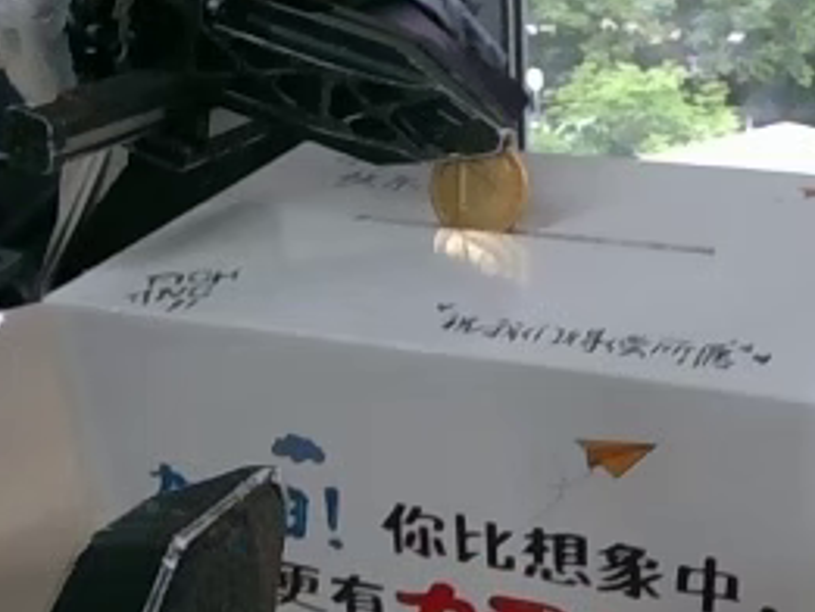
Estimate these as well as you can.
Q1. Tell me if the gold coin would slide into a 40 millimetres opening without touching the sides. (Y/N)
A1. Y

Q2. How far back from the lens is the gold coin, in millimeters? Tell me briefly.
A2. Approximately 268 millimetres.

